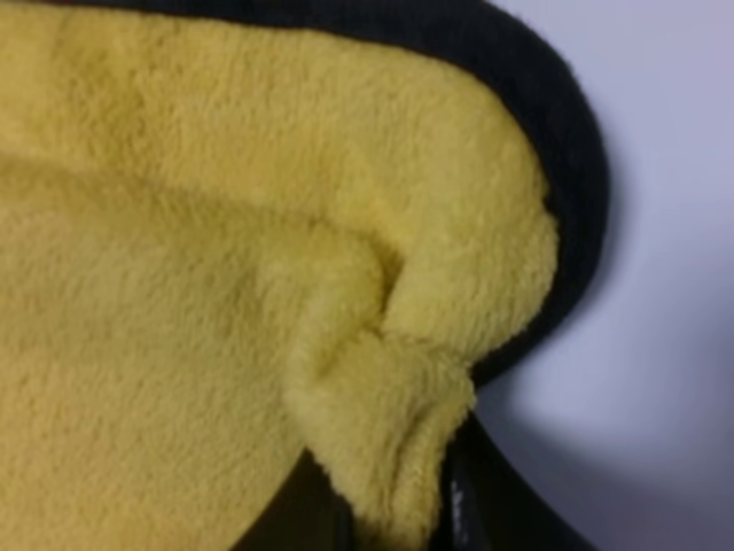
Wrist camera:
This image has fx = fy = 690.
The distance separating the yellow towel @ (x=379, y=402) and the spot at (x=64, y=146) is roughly 65 millimeters.
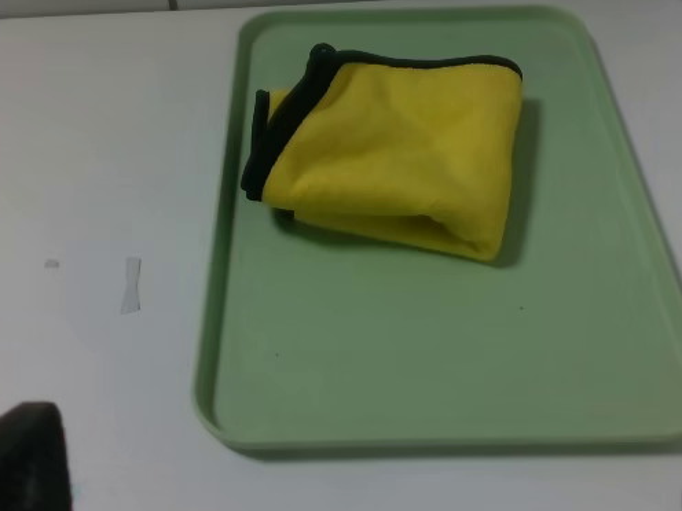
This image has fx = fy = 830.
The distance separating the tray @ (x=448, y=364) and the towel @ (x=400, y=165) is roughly 126 millimeters.
